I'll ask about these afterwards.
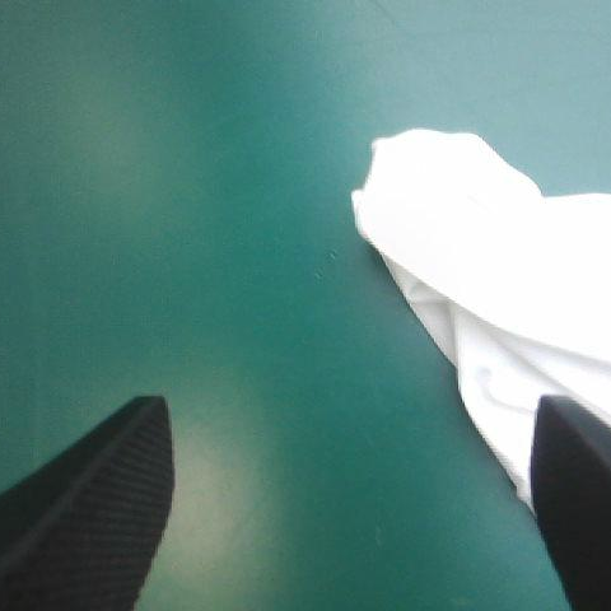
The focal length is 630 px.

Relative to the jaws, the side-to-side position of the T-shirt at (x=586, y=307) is 116 millimetres right.
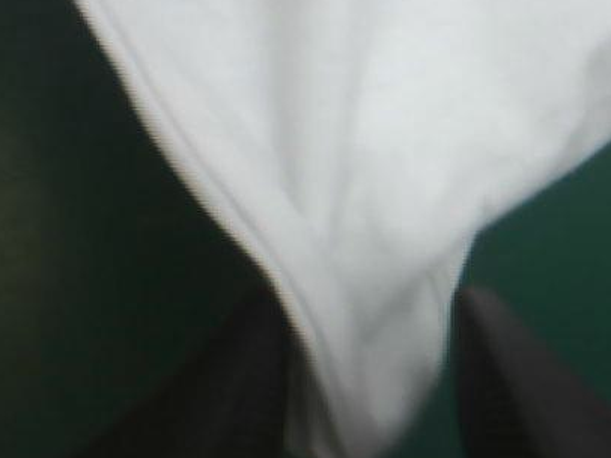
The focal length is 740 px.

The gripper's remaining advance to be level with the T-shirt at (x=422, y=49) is 70 millimetres.
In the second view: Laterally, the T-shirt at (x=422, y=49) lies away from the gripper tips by 11 millimetres right.
